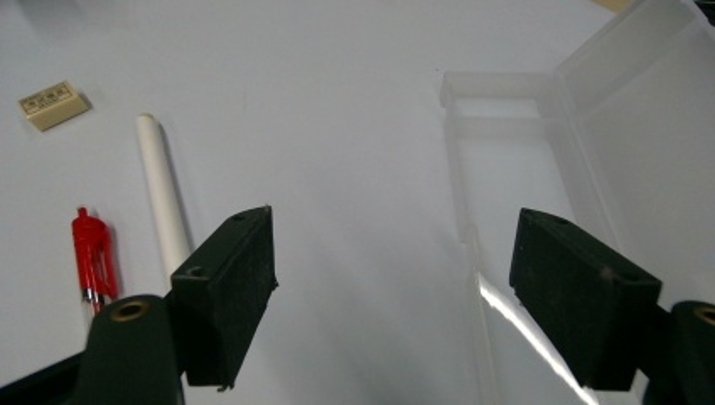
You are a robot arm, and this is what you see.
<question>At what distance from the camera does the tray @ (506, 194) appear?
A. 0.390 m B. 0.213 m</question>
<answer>B</answer>
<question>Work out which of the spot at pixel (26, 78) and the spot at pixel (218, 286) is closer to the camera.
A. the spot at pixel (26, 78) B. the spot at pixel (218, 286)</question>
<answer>B</answer>
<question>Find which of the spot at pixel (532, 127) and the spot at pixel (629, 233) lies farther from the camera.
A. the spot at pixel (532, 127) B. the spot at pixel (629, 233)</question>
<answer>A</answer>
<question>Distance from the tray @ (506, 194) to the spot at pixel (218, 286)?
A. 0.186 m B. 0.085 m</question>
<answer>A</answer>
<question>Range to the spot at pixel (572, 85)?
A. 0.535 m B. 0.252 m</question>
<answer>B</answer>
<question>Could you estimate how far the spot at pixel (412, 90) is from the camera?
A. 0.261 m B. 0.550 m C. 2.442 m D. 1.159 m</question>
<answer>A</answer>
